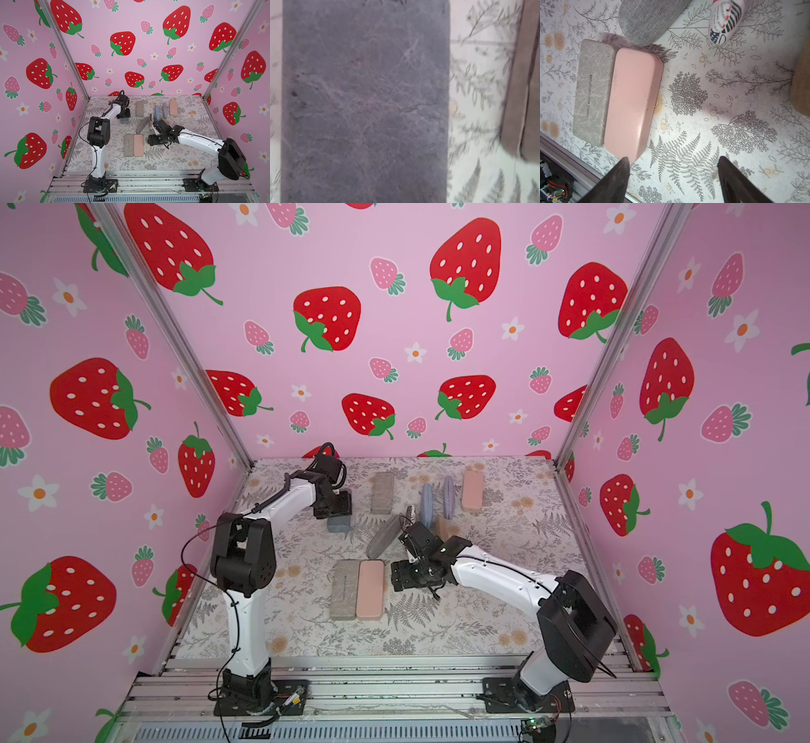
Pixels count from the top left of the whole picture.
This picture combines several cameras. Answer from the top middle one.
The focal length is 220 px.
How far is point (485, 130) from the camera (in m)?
0.15
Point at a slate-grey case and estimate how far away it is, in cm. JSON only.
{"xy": [364, 109], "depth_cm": 8.0}
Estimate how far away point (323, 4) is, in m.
0.08
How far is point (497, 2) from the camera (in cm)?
14.0
